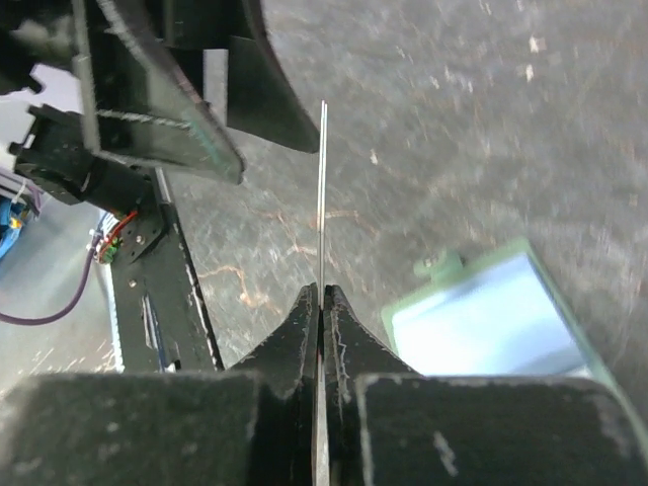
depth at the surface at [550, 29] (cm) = 31
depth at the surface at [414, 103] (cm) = 36
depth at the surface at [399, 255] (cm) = 31
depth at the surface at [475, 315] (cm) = 26
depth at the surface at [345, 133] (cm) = 40
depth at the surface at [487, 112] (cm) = 32
